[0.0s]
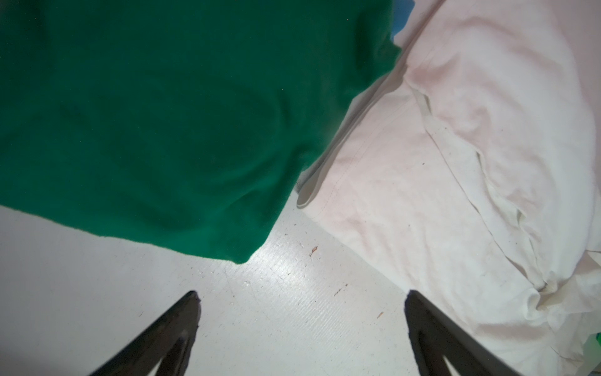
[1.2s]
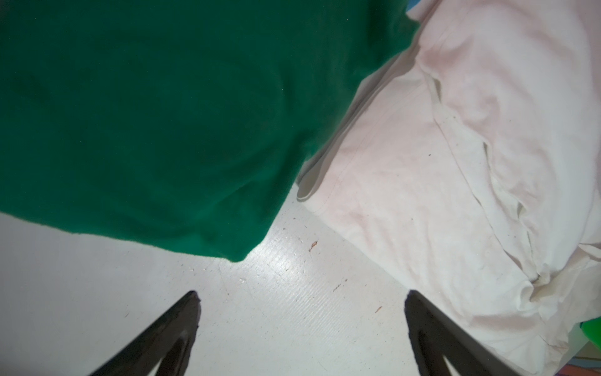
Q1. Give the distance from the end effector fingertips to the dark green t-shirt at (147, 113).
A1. Approx. 98 mm

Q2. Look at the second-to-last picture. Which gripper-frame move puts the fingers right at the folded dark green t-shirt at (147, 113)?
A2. 69 mm left, 72 mm up, 37 mm forward

